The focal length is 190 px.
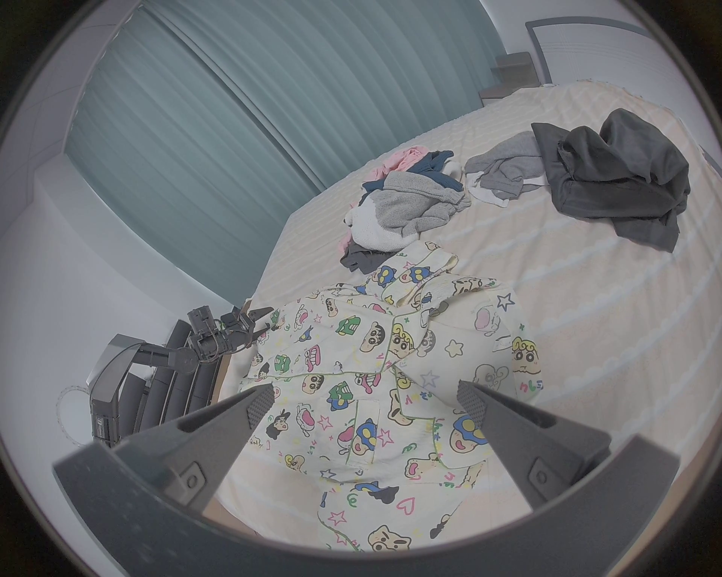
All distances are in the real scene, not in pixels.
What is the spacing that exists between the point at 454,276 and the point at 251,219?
1597 millimetres

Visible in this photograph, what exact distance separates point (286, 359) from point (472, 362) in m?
0.36

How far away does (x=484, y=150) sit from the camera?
0.46 metres

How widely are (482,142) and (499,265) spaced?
53.8 centimetres

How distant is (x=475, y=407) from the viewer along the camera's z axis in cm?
7.6

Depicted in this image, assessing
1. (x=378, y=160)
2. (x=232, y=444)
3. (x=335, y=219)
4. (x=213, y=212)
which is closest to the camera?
(x=232, y=444)

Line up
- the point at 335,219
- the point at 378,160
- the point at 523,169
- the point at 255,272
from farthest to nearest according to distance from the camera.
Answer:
the point at 255,272, the point at 378,160, the point at 335,219, the point at 523,169

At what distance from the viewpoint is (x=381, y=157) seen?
0.93 m

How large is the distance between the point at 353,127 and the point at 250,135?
663mm

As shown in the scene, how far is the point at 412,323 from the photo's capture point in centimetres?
27.6

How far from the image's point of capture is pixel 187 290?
1.54 m

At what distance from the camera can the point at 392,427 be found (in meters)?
0.22

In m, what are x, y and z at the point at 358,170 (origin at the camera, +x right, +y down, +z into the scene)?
(-0.015, -0.671, 1.001)

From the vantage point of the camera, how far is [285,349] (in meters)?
0.42

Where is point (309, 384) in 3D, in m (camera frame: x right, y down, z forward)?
(-0.093, 0.174, 0.326)

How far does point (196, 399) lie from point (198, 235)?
141.9 cm

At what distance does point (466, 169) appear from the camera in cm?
40.7

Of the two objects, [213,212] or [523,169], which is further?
[213,212]

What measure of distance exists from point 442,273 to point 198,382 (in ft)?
6.70

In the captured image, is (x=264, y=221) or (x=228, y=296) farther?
(x=228, y=296)

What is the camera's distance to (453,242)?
0.34 metres

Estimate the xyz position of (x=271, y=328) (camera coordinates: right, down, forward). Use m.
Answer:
(-0.250, 0.110, 0.512)

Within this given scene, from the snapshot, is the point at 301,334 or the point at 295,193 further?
the point at 295,193
